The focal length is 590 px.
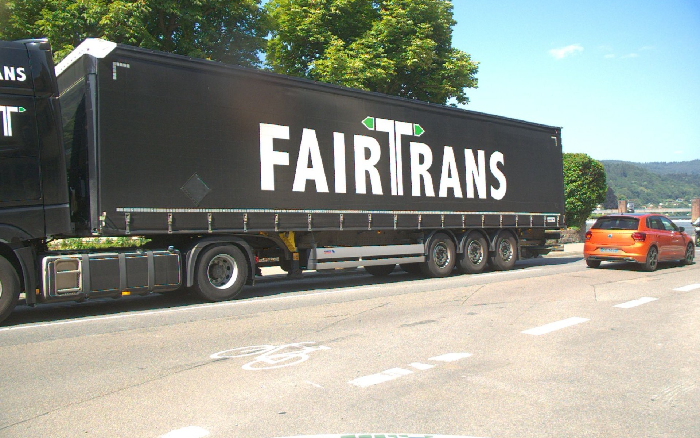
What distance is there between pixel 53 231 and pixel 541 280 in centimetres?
967

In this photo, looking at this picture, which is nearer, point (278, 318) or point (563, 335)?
point (563, 335)

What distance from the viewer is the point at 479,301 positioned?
395 inches

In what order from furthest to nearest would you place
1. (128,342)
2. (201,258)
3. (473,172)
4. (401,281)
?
(473,172), (401,281), (201,258), (128,342)

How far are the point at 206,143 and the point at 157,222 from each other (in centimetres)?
154

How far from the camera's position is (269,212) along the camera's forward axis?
11.0 m

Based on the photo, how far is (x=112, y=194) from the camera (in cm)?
923

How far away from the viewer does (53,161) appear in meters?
8.54

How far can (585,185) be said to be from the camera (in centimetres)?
2872

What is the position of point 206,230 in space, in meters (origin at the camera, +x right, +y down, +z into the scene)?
(-2.57, 0.24, 10.08)

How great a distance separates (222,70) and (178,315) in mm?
4268

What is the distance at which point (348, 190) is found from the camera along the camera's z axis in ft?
40.2

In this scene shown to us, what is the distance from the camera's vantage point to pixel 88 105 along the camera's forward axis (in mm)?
9187

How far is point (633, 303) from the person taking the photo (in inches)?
384

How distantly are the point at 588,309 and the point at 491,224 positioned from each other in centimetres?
636

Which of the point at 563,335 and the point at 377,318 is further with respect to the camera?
the point at 377,318

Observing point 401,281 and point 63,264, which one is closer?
point 63,264

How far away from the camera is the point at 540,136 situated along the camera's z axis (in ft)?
56.3

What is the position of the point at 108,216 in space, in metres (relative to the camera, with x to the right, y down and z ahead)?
(-3.82, 0.02, 9.08)

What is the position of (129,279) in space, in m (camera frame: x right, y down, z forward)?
(-3.54, 0.95, 9.24)

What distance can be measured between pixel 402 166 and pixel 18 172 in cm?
768

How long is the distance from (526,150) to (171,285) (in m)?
10.6

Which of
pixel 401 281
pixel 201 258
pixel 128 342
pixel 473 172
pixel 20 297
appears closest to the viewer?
pixel 128 342
